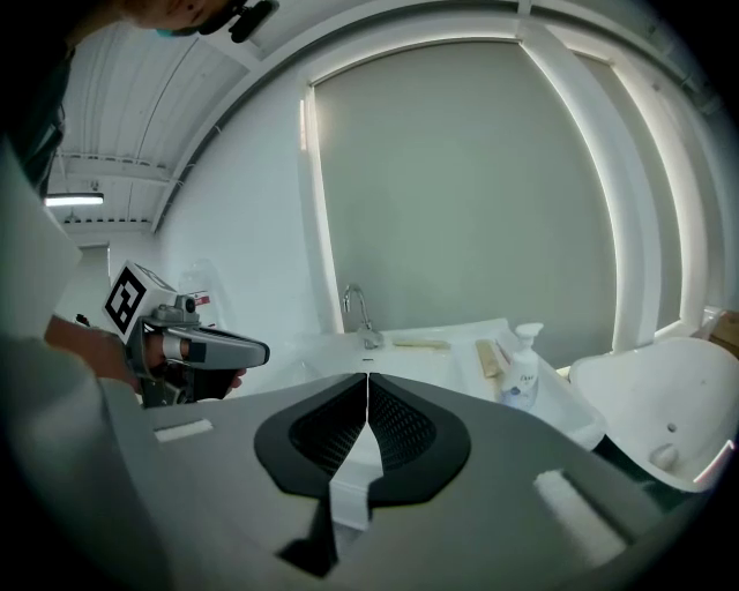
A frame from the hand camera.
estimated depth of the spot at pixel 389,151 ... 69.7 centimeters.
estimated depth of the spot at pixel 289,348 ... 75.5 centimeters.
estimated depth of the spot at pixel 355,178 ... 77.3 centimeters.
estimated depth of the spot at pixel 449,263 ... 69.1 centimeters.
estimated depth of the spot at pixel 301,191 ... 74.4 centimeters.
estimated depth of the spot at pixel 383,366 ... 57.7 centimeters.
